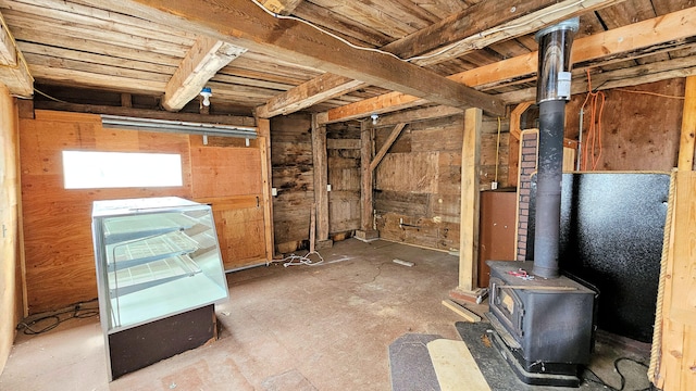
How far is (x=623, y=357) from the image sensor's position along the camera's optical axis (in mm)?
2275

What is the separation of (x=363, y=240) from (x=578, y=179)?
384 cm

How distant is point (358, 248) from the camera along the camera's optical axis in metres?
5.38

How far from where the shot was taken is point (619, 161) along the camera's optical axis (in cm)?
327

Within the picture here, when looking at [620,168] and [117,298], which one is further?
[620,168]

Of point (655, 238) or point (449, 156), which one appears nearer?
point (655, 238)

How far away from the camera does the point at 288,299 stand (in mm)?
3295

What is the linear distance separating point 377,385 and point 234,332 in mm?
1371

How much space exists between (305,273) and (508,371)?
8.74 ft

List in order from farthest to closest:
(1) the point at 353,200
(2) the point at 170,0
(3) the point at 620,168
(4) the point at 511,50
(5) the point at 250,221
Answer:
(1) the point at 353,200, (5) the point at 250,221, (3) the point at 620,168, (4) the point at 511,50, (2) the point at 170,0

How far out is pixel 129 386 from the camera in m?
1.99

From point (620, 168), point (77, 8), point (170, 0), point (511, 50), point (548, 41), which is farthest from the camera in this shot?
point (620, 168)

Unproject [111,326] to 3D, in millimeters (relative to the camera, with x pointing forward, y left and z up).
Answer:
(1980, 1587, -879)

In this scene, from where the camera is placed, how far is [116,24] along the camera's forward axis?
74.0 inches

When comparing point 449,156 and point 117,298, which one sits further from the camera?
point 449,156

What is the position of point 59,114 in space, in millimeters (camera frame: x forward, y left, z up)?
(3057, 2989, 839)

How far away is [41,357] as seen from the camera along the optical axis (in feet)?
7.52

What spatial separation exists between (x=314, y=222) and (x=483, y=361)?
11.6 ft

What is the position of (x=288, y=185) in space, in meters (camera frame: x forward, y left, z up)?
(5.02, 1.01, 0.18)

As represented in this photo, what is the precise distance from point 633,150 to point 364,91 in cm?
301

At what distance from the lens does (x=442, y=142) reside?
5.07 metres

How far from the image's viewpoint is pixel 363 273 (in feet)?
13.4

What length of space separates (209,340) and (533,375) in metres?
2.46
